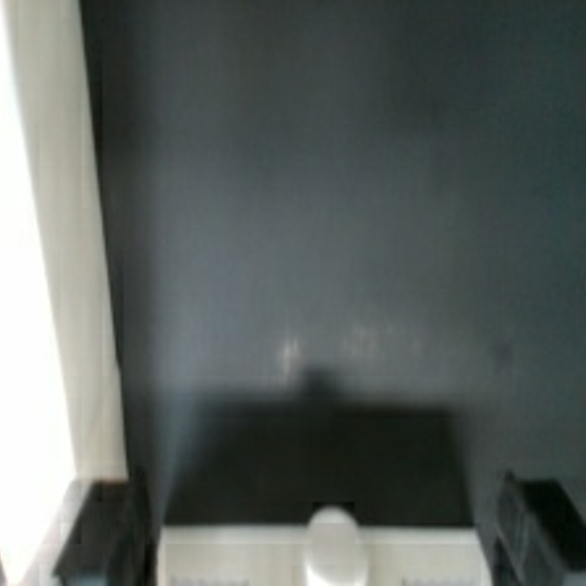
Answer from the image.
Estimate how far the point at (421,295) lies from the point at (314,72) in the physical scene. In mm, please. A rough figure will do.

50

Is the point at (550,384) at a shallower depth than the point at (240,182)? Answer yes or no.

No

What's the camera depth reading for the point at (137,35) (mm)? A rough figure will do.

101

Estimate the camera's range to the point at (390,308). In mm, please. A rough figure will do.

124

